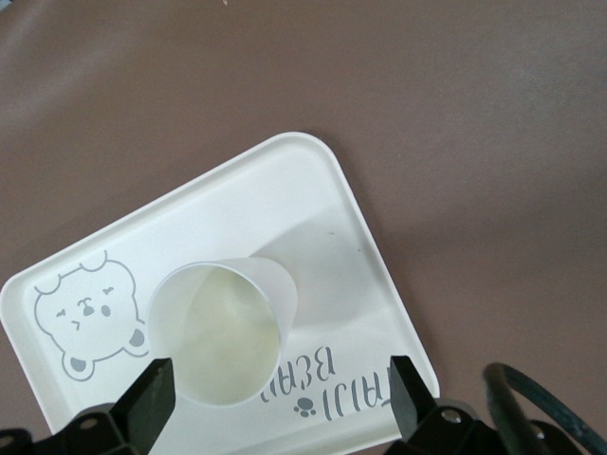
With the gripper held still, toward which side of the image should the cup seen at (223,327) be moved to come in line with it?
right
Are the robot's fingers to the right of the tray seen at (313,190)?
no
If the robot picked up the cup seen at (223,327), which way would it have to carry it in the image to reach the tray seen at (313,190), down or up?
up
